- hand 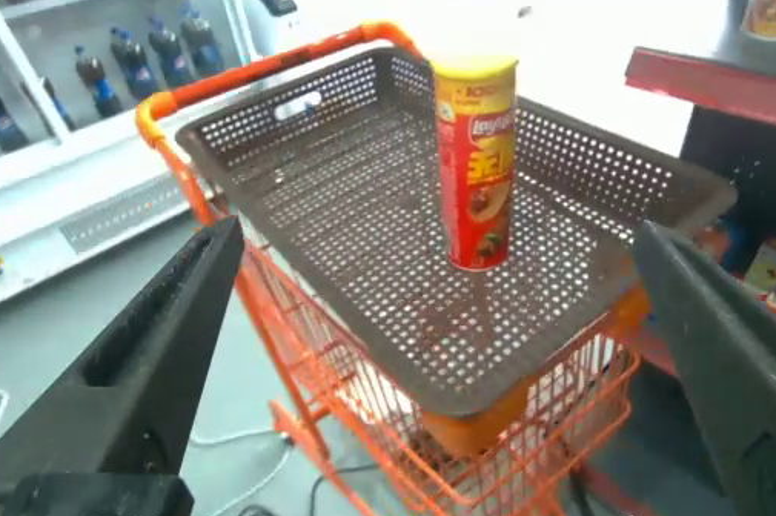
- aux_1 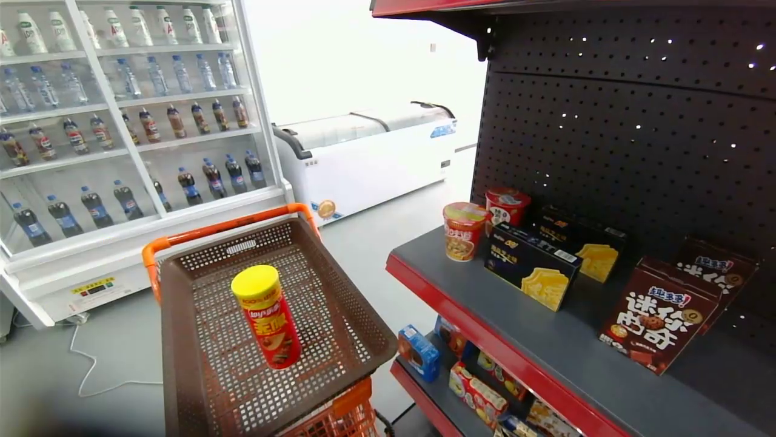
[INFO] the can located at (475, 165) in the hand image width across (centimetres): 6.2
